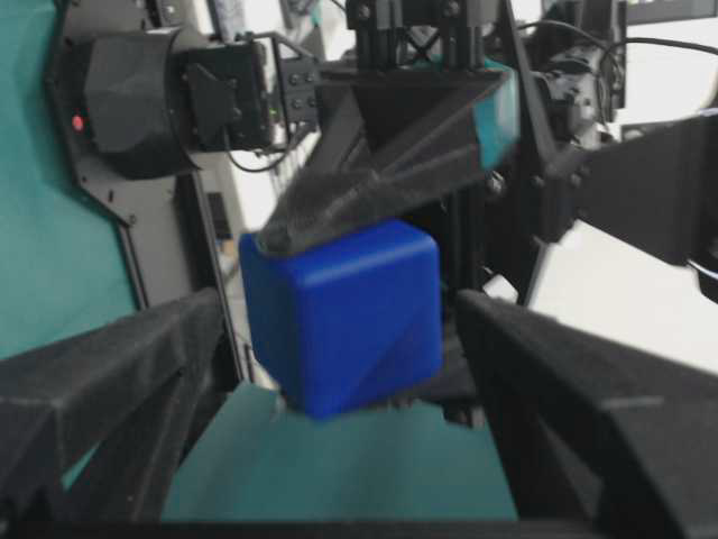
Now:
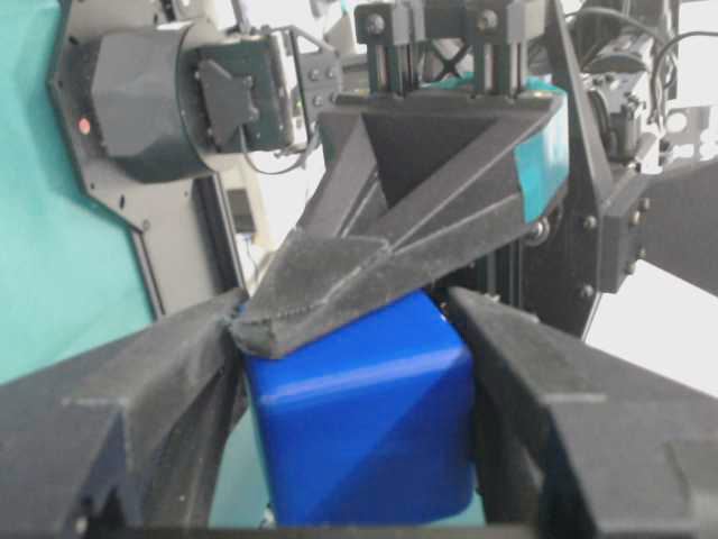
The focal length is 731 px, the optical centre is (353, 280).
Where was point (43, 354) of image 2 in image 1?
[36, 337]
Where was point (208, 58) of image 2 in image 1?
[194, 62]
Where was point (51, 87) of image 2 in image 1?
[47, 84]
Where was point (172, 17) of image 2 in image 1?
[158, 23]
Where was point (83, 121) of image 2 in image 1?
[76, 119]
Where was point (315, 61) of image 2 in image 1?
[295, 66]
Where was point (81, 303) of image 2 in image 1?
[71, 291]
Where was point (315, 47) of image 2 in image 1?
[295, 54]
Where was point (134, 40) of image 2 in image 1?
[125, 44]
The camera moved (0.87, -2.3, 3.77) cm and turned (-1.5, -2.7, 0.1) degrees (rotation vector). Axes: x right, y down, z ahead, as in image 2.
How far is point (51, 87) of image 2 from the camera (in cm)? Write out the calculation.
Match in image 1: (47, 84)
Lens distortion: small
Corrected for the turn = (47, 84) rotated by (1.5, 2.7, -0.1) degrees = (84, 68)
Shift in x = 84 - 51 = 33 px
Pixels from centre = 84 - 353 = -269 px
Depth = (focal length × move right - pixels from centre × move ahead) / shift = (731 × 0.87 - (-269) × 3.77) / 33 = (635.97 - (-1014.13)) / 33 = 1650.1 / 33 = 50.0 cm
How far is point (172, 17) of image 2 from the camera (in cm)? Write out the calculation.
Match in image 1: (158, 23)
Lens distortion: small
Corrected for the turn = (158, 23) rotated by (1.5, 2.7, -0.1) degrees = (192, 5)
Shift in x = 192 - 172 = 20 px
Pixels from centre = 192 - 353 = -161 px
Depth = (focal length × move right - pixels from centre × move ahead) / shift = (731 × 0.87 - (-161) × 3.77) / 20 = (635.97 - (-606.97)) / 20 = 1242.94 / 20 = 62.1 cm
